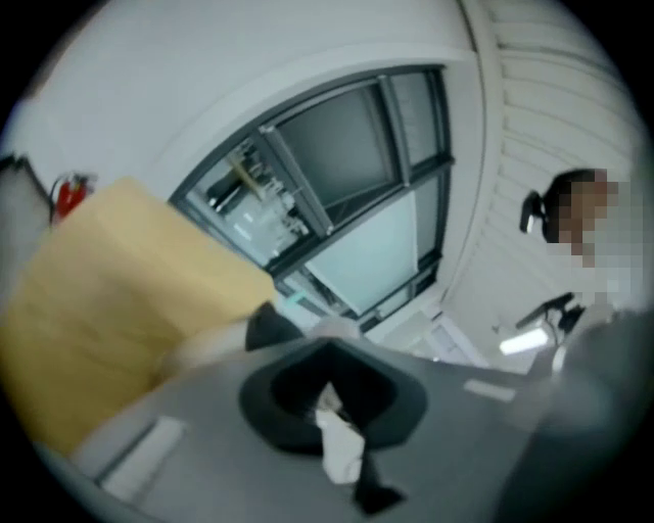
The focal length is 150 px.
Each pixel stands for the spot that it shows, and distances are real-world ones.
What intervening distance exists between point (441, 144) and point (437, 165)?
0.290 m

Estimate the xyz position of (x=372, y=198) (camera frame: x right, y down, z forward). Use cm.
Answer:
(34.9, -50.5, 117.2)

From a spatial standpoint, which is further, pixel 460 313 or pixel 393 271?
pixel 460 313

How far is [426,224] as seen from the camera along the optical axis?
5.899ft

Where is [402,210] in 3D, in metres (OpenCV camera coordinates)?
(0.737, -0.508, 1.437)

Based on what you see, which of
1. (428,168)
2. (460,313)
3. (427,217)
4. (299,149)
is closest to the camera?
(299,149)

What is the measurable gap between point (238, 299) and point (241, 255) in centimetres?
84.7

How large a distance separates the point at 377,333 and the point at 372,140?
2.845 m

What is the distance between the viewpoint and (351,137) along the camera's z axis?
95.0 centimetres

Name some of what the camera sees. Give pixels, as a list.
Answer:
- kettle [269,330]

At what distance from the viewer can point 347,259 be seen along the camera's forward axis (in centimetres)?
154.4

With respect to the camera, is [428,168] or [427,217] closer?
[428,168]

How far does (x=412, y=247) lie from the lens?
1.867 metres

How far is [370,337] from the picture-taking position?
2.612m

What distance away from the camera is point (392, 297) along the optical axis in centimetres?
235.4

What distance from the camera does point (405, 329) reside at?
97.60 inches

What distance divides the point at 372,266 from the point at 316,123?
1480mm

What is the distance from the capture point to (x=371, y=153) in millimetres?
1073
